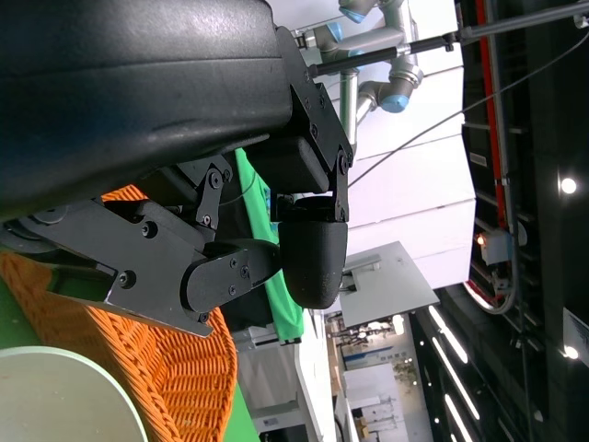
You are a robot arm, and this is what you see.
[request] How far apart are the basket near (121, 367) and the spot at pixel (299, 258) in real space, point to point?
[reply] about 0.6 feet
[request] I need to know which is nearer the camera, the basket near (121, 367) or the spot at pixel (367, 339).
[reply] the basket near (121, 367)
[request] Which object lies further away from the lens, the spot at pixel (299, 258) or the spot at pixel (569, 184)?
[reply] the spot at pixel (569, 184)
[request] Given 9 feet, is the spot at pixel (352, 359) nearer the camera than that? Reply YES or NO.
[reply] NO
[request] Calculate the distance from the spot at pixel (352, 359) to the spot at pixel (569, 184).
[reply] about 9.6 feet
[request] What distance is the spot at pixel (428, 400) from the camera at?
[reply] about 14.9 feet
